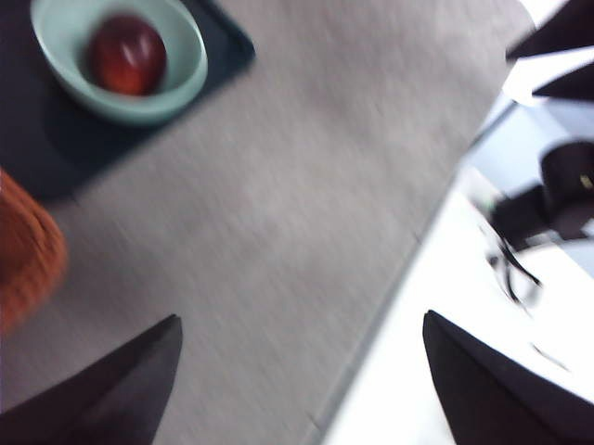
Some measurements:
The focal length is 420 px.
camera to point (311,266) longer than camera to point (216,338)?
Yes

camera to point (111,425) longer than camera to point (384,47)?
No

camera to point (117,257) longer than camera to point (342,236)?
No

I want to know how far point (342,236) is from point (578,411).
0.35 meters

